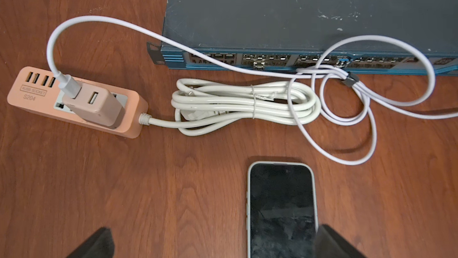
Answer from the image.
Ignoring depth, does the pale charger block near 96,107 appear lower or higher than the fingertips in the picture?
Higher.
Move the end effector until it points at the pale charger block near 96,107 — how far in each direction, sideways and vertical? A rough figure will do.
11 cm to the left, 0 cm up.
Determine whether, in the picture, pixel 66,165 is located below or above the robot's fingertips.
Above.
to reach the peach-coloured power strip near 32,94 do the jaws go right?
No.
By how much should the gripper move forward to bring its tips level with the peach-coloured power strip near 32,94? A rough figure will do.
17 cm.
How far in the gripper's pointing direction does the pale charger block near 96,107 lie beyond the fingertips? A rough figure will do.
12 cm.
